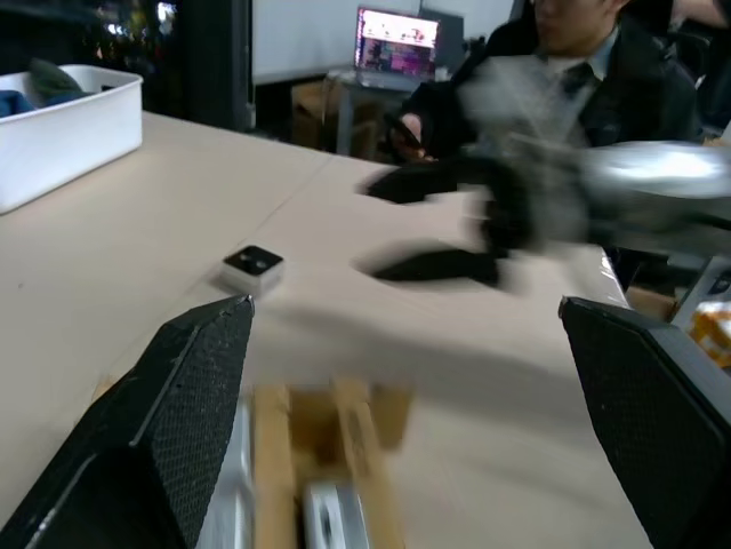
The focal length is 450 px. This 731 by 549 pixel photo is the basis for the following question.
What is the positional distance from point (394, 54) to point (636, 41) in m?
0.847

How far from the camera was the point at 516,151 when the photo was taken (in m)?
0.235

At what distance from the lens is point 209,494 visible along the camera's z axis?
7.4 cm

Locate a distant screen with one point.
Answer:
[400, 42]

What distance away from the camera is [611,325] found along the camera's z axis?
0.277ft

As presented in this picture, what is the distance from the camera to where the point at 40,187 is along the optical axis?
1.489ft

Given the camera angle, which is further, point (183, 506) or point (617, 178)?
point (617, 178)

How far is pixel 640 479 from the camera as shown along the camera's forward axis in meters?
0.074

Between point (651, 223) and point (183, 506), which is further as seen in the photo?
point (651, 223)

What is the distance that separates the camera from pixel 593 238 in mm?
245

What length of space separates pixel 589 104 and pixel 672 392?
1057mm

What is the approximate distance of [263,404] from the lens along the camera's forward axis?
0.759ft

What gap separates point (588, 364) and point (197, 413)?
0.249ft

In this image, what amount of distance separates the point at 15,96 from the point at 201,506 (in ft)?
1.686

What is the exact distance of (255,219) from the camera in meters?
0.486

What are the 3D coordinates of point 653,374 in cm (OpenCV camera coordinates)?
(4.6, 1.6, 7.2)

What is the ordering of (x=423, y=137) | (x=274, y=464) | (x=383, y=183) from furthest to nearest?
(x=423, y=137) → (x=383, y=183) → (x=274, y=464)

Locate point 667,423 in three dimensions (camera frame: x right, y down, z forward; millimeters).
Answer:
(46, 22, 68)
